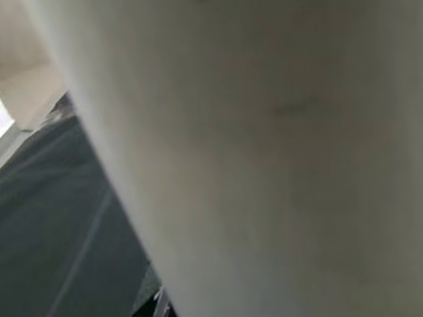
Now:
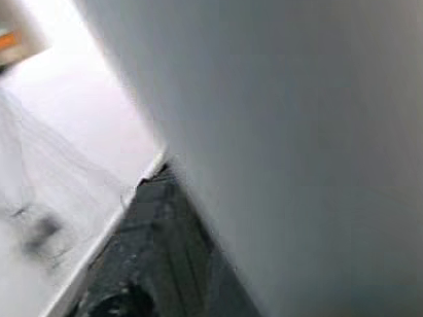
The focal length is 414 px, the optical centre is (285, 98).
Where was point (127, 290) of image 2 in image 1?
moved
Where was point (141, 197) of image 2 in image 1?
on the gripper
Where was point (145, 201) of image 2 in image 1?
on the gripper
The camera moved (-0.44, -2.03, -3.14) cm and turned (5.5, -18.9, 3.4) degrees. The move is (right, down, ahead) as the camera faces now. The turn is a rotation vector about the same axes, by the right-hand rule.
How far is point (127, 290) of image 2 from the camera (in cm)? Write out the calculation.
Match in image 1: it moved, so can't triangulate
Estimated depth ~ 5.7 cm
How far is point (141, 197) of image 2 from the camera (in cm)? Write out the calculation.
Match in image 1: it moves with the camera, so can't triangulate
Estimated depth ~ 7.1 cm
